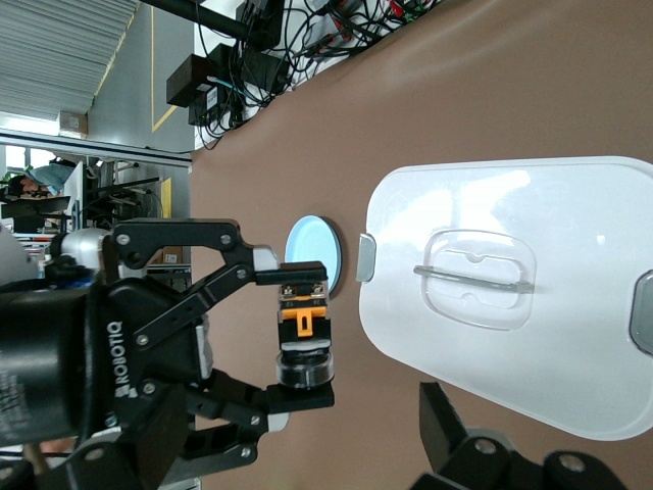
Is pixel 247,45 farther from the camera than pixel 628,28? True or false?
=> true
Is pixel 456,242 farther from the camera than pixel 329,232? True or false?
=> false
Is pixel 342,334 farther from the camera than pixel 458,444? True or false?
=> true
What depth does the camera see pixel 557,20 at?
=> Pixel 557,20 sits about 48.9 cm away.
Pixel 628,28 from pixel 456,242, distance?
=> About 30.9 cm apart.
